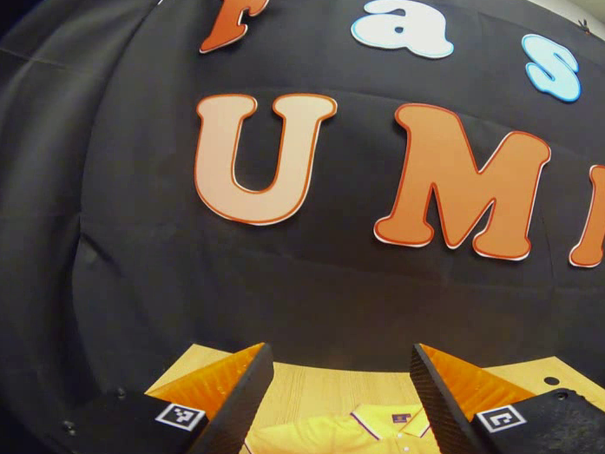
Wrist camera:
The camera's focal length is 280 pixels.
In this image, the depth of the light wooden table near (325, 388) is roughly 55.0 centimetres.
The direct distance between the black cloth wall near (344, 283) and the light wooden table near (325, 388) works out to 29.7 centimetres.
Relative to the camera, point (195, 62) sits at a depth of 55.1 centimetres.
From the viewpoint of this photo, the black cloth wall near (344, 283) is 58.4 centimetres away.
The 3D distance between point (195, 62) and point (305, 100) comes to 33.1 centimetres.
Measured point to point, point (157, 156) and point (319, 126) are 39.5 centimetres apart.
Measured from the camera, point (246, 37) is 53.0 centimetres away.
